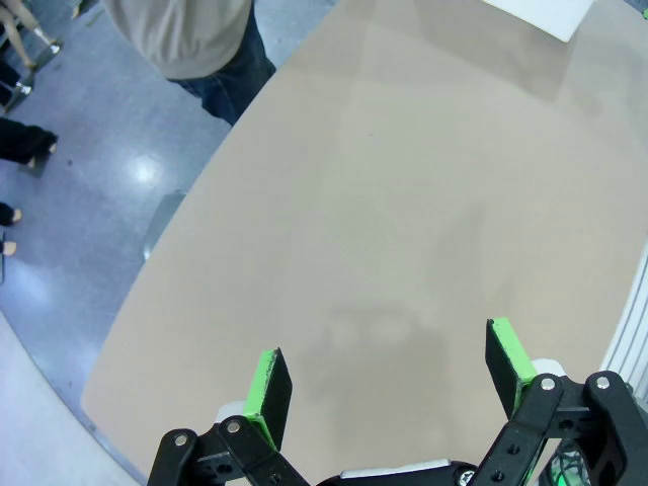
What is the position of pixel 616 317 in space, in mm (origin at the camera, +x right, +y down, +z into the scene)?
(383, 91, 371)

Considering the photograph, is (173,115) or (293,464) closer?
(293,464)

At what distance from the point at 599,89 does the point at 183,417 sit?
31.04 inches

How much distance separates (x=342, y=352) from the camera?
1.372 feet

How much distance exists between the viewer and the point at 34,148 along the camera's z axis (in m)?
1.626

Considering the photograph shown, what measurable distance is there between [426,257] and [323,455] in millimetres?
270

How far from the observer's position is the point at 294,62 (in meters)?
0.510

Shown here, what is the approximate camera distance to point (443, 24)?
1.599ft

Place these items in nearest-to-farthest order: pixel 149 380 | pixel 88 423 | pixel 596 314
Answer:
pixel 596 314 < pixel 149 380 < pixel 88 423

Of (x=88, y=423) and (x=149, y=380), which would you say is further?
(x=88, y=423)

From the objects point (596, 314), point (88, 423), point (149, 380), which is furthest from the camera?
point (88, 423)

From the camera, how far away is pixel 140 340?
0.458 meters

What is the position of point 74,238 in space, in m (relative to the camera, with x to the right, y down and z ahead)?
(-1.293, -0.053, 1.584)

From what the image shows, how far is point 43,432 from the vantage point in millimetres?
1405

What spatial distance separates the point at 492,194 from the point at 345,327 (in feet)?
0.808

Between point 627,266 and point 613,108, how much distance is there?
25.3cm

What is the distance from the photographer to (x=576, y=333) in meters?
0.378

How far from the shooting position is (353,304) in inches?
16.86

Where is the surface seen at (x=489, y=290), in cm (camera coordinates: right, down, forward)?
(19.5, 4.9, 40.7)

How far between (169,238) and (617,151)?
667mm

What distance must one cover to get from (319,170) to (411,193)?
121 millimetres

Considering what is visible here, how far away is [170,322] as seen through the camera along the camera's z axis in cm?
45.7

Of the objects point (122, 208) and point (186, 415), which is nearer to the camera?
point (186, 415)
